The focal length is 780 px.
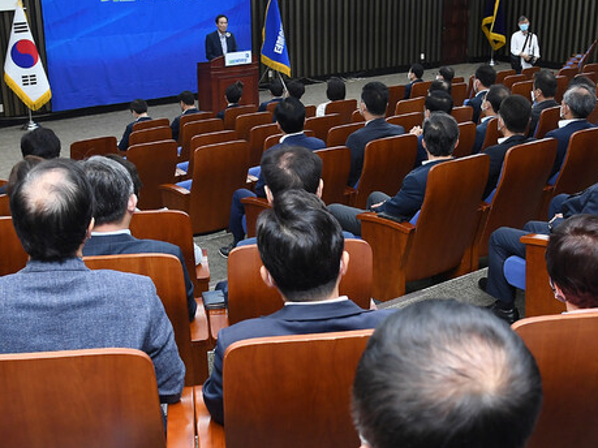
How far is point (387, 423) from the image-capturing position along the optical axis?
0.96 m

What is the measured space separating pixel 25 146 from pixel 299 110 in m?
1.90

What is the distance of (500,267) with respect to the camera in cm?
400

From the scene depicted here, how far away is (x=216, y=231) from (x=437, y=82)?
2799 millimetres

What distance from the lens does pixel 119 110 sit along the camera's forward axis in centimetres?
1206

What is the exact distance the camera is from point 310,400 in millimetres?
1757

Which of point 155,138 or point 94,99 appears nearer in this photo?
point 155,138

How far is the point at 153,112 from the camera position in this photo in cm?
1190

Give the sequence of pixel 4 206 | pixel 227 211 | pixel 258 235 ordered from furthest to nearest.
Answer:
pixel 227 211
pixel 4 206
pixel 258 235

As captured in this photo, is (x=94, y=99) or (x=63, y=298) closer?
(x=63, y=298)

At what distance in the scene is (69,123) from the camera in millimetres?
11200

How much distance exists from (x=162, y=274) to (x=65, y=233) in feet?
1.89

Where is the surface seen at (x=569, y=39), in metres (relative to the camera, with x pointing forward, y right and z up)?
(15.47, 5.37, 3.64)

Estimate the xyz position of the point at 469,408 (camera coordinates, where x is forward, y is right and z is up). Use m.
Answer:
(0.93, 0.21, -0.22)

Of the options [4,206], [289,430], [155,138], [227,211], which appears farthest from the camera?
[155,138]

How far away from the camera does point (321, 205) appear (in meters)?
2.33

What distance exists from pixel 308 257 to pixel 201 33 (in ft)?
35.8

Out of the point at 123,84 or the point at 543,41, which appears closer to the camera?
the point at 123,84

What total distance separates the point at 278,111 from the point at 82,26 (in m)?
6.58

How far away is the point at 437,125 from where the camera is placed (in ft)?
14.4

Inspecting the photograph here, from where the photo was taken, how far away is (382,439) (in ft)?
3.19

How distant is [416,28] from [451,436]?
15.0m

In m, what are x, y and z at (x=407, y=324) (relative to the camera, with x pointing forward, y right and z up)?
(1.02, 0.14, -0.13)
